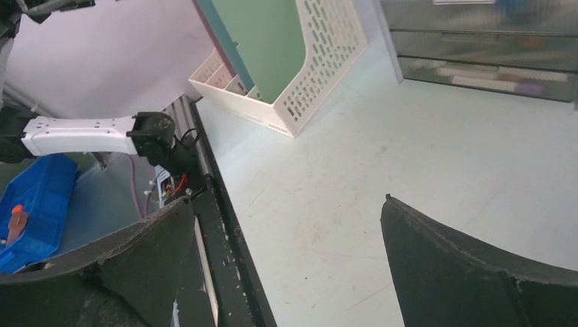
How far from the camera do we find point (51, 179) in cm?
87.7

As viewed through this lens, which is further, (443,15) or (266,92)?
(266,92)

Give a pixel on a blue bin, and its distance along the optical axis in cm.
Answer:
(23,211), 77.2 cm

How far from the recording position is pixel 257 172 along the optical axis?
619mm

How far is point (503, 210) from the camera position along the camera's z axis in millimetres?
381

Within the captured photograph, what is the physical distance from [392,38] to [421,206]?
26.4cm

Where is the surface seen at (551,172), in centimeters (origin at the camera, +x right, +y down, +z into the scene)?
(30.9, 1.0, 37.9)

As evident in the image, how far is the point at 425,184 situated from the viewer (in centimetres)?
44.5

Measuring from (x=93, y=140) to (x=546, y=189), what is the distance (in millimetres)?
707

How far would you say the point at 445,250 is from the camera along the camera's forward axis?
87 millimetres

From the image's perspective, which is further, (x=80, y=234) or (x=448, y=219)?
(x=80, y=234)

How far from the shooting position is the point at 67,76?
81.2cm

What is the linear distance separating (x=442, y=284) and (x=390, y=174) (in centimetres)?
40.6

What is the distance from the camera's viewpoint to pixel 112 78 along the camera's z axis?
33.62 inches

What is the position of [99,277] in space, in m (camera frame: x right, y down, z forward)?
(-0.043, 0.026, 0.073)

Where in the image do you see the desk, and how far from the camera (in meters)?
(391, 166), 0.487 meters

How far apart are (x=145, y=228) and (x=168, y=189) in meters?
0.645

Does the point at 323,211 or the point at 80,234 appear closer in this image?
the point at 323,211

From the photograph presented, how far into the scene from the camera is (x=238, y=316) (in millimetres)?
464
